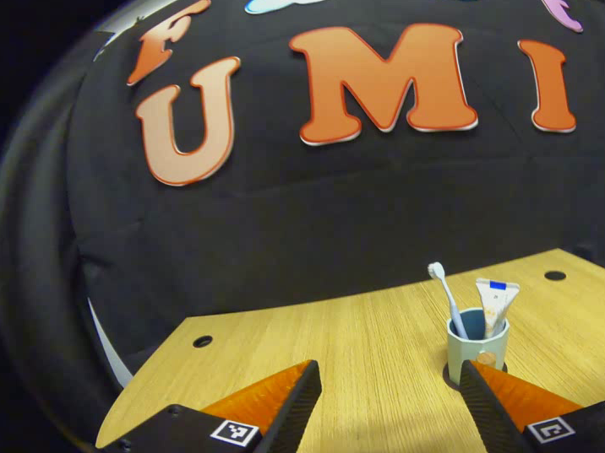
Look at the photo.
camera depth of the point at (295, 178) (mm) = 521
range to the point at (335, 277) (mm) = 578
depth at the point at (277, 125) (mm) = 489
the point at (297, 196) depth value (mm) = 531
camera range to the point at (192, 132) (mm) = 503
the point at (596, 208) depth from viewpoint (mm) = 401
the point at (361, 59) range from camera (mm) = 420
